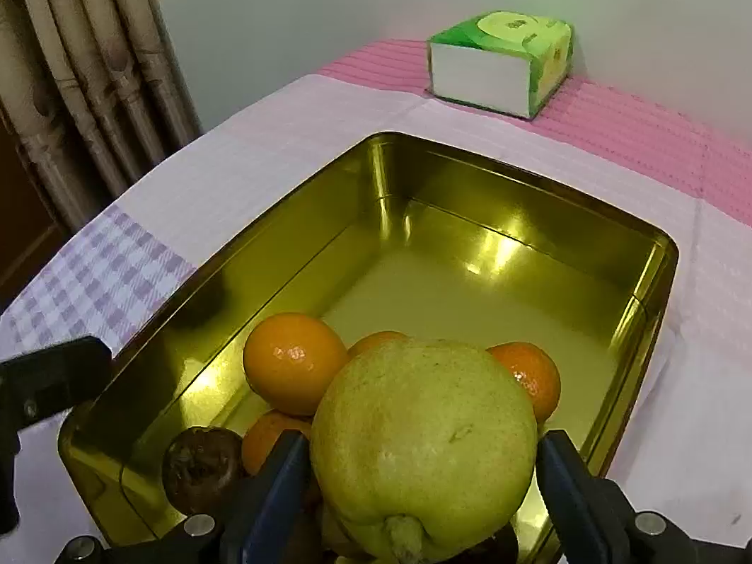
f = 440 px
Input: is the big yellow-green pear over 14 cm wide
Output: no
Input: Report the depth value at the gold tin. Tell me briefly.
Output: I'd estimate 24.0 cm.
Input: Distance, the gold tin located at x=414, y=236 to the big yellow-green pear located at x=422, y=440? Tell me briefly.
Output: That's roughly 16.6 cm.
